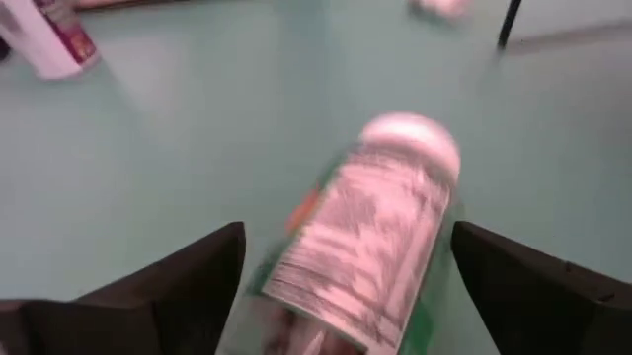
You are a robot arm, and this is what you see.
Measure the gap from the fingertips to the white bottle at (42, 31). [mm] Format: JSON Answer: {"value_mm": 355}
